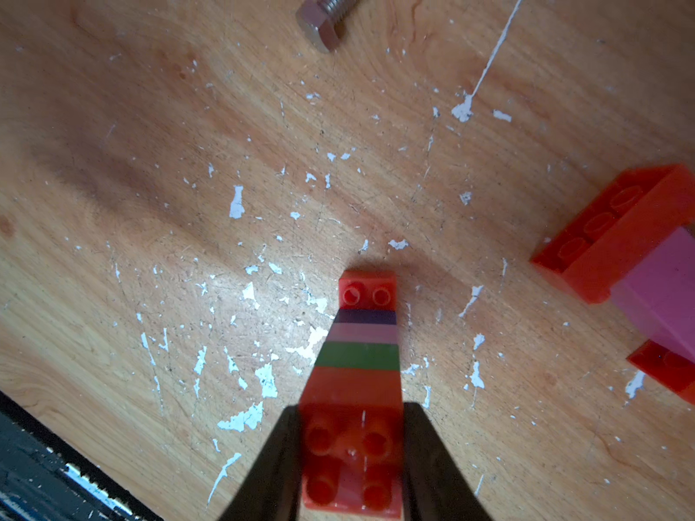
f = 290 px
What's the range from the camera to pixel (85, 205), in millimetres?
179
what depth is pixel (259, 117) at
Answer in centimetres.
15.5
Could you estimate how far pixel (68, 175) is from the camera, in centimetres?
17.7
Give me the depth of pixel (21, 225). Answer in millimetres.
188
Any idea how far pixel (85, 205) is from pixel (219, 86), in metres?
0.109
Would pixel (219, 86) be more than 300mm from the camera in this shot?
No.
